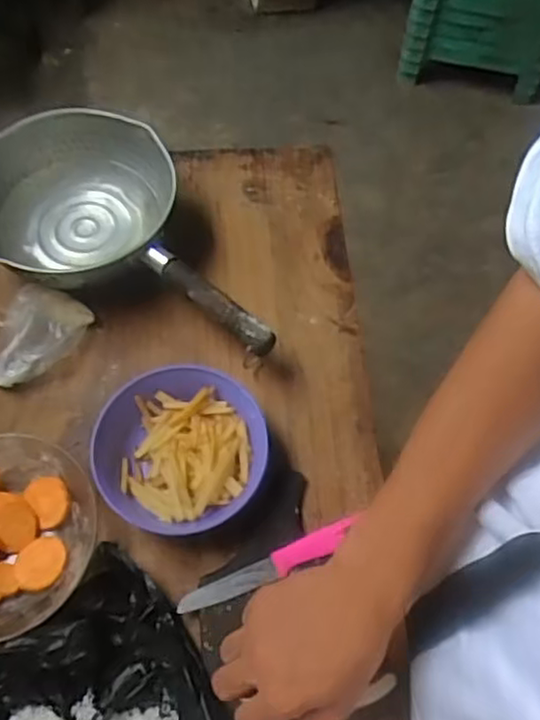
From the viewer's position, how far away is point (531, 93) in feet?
7.83

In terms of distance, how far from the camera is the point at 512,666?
1.195 ft

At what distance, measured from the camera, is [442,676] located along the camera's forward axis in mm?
448

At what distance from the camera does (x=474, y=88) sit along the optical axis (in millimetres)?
2590

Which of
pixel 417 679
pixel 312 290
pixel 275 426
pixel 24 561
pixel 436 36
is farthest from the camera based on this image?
pixel 436 36

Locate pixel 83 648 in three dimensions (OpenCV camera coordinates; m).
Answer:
(-0.137, 0.211, 0.499)

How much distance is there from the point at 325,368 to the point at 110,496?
244 millimetres

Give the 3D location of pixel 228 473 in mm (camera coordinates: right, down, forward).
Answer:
(-36, 99, 591)

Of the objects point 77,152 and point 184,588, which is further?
point 77,152

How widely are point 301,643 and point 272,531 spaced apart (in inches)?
6.95

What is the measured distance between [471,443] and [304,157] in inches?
21.80

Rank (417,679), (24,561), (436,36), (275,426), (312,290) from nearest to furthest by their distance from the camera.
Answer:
(417,679) < (24,561) < (275,426) < (312,290) < (436,36)

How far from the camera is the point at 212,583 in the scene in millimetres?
565

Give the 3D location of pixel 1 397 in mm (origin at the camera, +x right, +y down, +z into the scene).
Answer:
(-268, 37, 668)

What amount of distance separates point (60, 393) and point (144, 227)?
0.21 metres

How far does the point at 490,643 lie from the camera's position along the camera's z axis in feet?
1.27

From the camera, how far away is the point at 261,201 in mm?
812

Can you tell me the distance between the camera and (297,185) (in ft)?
2.71

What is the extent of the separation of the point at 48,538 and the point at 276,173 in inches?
19.82

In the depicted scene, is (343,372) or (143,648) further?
(343,372)

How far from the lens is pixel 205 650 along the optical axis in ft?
1.78

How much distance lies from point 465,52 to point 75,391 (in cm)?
233.0

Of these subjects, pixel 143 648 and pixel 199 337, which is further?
pixel 199 337
